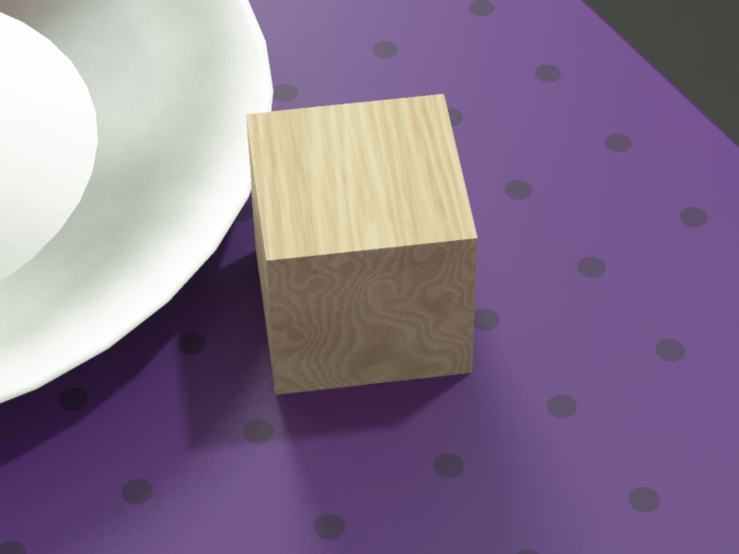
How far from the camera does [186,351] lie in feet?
1.894

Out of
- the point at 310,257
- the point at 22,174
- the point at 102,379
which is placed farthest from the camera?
the point at 22,174

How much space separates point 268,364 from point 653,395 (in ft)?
0.341

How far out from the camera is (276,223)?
0.535 meters

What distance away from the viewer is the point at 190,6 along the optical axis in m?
0.647

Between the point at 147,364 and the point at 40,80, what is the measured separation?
11.6 centimetres

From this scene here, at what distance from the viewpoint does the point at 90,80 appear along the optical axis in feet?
2.111

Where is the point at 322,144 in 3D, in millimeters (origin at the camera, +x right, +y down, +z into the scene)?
(-12, -35, 554)

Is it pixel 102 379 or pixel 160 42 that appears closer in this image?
pixel 102 379

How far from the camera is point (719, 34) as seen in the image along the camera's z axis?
5.663 ft

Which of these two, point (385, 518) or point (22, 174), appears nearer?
point (385, 518)

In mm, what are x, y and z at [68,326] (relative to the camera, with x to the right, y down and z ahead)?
(-80, 13, 562)

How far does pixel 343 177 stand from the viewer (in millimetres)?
546

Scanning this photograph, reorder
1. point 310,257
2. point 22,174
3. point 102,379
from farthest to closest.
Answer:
point 22,174 → point 102,379 → point 310,257

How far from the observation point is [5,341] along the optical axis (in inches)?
22.17

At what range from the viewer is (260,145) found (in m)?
0.554

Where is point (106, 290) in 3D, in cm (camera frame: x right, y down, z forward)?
(-7.1, 0.4, 57.2)

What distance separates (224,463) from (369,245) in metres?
0.071

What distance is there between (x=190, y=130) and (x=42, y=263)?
0.060m

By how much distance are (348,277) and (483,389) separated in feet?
0.185

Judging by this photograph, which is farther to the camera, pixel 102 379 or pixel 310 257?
pixel 102 379

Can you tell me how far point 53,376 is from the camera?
0.544 m

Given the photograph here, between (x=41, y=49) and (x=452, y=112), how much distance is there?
12.9 centimetres
